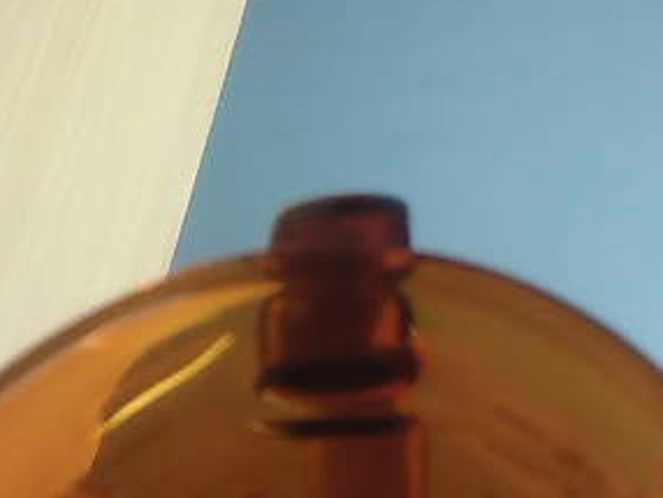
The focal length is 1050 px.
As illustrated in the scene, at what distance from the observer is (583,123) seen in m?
1.935

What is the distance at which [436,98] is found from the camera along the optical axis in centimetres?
201.2

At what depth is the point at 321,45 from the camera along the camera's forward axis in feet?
6.947

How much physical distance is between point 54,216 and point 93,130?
57 mm

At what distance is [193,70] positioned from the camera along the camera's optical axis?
0.706 metres

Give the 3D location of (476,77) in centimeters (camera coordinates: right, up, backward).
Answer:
(27.9, 33.3, -202.0)

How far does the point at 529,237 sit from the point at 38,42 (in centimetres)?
142.3

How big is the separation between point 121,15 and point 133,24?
0.014m

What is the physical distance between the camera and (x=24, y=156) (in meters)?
0.525

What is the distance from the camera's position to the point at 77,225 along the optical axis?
583 mm

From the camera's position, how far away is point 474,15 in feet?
6.844

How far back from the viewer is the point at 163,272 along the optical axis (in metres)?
0.691

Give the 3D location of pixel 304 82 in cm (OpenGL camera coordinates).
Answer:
(-5.4, 32.9, -208.2)

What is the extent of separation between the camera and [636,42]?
199.8 centimetres

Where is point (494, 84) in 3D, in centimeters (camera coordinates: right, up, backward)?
(31.4, 31.7, -200.5)

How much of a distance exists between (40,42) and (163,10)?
13.6 cm
